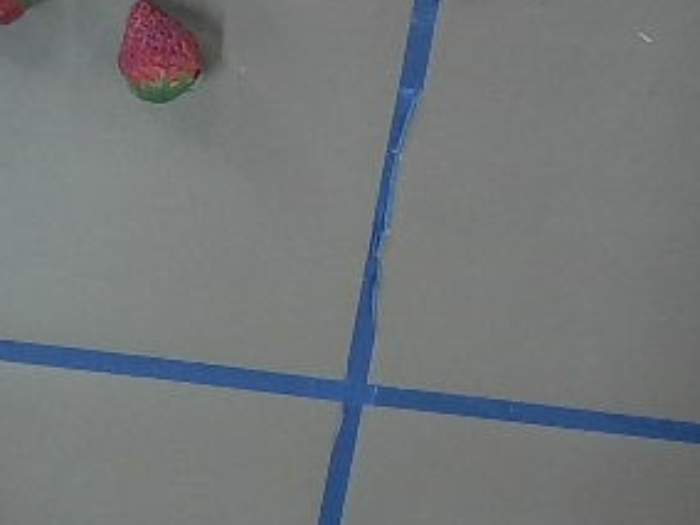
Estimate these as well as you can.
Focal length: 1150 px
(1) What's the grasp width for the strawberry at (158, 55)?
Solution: about 3.2 centimetres
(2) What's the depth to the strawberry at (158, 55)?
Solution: about 42.3 centimetres
